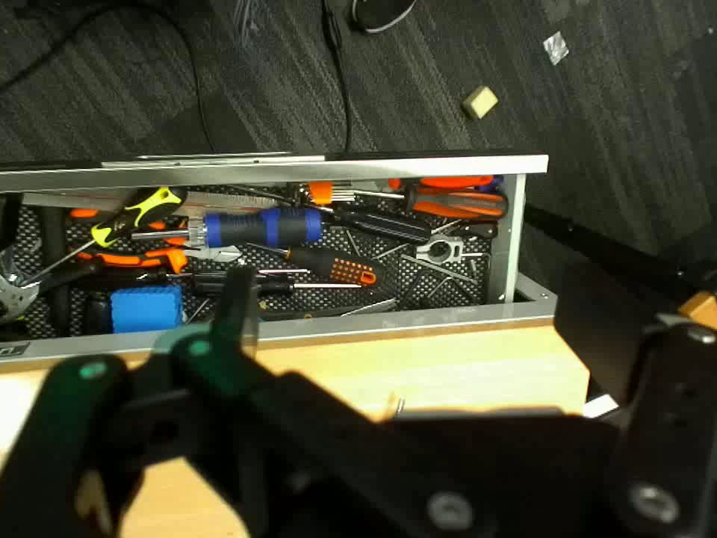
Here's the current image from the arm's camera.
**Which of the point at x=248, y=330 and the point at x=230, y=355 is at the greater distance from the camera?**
The point at x=248, y=330.

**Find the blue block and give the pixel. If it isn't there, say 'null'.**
x=147, y=308

